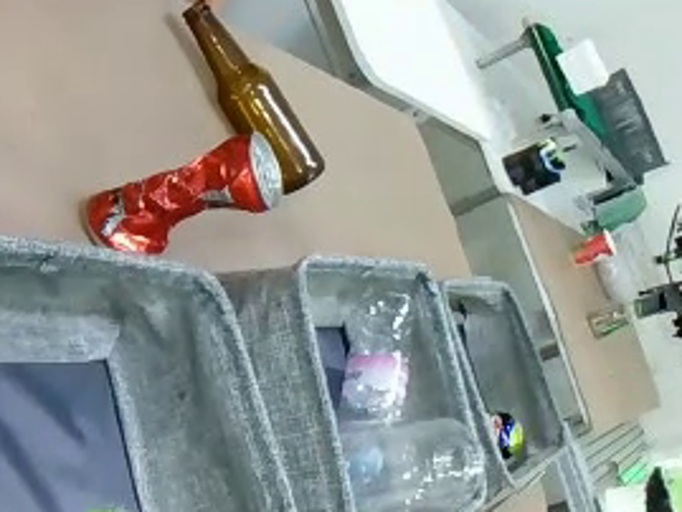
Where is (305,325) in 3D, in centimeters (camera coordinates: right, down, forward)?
(-2.2, 4.3, 57.2)

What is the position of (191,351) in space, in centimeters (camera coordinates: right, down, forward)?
(-9.0, 5.7, 54.8)

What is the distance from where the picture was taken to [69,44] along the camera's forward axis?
2.138 ft

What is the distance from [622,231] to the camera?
3.268m

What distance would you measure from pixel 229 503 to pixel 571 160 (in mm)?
2127

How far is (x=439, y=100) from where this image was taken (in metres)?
1.539

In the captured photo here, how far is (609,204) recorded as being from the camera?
278.7 centimetres

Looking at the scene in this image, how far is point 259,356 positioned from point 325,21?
2.727ft

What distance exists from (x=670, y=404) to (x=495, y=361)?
2.298m

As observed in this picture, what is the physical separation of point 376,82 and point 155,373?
33.01 inches

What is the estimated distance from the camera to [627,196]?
9.138ft

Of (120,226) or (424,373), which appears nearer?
(120,226)

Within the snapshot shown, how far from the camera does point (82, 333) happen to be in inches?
20.70

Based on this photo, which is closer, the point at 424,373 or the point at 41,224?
the point at 41,224

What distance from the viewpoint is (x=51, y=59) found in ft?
2.058

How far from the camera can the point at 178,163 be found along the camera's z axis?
0.723m

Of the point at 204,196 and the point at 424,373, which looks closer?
the point at 204,196

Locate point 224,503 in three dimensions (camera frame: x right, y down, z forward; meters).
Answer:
(-0.068, 0.149, 0.536)

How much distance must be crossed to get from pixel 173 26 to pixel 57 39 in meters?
0.185

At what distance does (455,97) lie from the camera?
1.638 m

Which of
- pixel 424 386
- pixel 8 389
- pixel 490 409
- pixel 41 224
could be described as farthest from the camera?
pixel 490 409

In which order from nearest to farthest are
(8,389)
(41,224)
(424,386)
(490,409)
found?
(8,389) → (41,224) → (424,386) → (490,409)

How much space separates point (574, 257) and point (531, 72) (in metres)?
0.537
